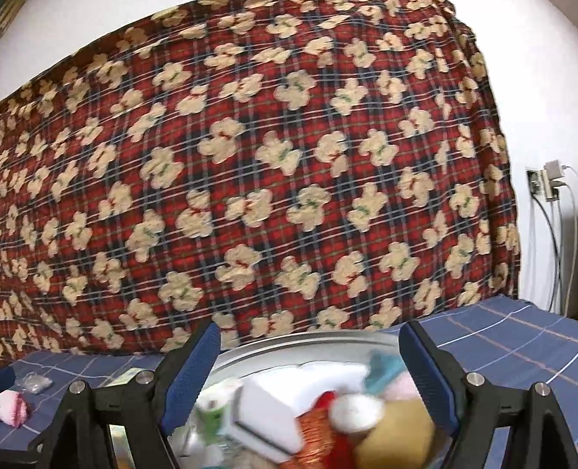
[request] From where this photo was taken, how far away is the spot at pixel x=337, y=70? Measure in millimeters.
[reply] Somewhere near 427 millimeters.
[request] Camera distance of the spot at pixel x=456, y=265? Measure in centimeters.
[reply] About 45.3 centimeters from the camera.
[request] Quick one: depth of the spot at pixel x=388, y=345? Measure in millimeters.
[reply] Its depth is about 283 millimeters.
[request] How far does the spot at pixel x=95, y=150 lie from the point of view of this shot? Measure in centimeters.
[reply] Maybe 39.1 centimeters.
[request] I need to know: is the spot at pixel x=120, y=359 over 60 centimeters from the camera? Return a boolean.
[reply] False
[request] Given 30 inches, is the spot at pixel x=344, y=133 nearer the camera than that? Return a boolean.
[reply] True
